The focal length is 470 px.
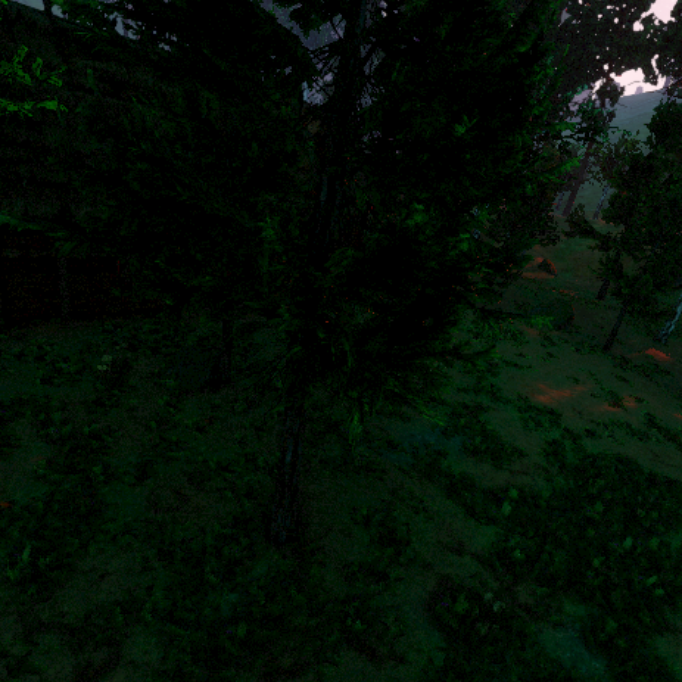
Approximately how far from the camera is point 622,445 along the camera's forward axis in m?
15.5

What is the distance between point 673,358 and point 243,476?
28.2 m

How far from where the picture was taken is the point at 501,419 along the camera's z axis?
15.6 meters

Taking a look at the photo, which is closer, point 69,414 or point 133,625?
point 133,625

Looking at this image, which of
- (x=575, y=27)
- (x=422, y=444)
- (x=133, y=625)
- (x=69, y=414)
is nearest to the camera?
(x=133, y=625)

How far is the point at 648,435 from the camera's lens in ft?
54.0

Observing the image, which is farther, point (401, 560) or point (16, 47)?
point (16, 47)

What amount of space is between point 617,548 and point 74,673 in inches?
421

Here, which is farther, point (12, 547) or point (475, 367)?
point (12, 547)

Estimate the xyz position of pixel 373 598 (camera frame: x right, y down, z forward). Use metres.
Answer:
(0.56, 4.35, 7.48)

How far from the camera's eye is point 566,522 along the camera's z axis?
36.5 ft

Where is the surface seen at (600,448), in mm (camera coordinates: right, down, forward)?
(8930, 3734, 15039)

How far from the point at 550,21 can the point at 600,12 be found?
69363 millimetres

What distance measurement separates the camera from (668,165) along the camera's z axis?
31.9 metres

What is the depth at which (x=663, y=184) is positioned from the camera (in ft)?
110

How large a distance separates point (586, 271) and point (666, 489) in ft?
113

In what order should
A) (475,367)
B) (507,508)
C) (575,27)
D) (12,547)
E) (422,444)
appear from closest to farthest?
1. (475,367)
2. (12,547)
3. (507,508)
4. (422,444)
5. (575,27)

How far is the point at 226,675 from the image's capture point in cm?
626

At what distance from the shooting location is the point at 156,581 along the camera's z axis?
761 cm

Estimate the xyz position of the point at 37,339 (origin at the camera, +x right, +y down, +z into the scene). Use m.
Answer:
(-8.42, 0.09, 14.29)

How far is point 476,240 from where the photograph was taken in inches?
194

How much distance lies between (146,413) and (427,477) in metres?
7.17

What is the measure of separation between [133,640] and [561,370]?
20.1 m
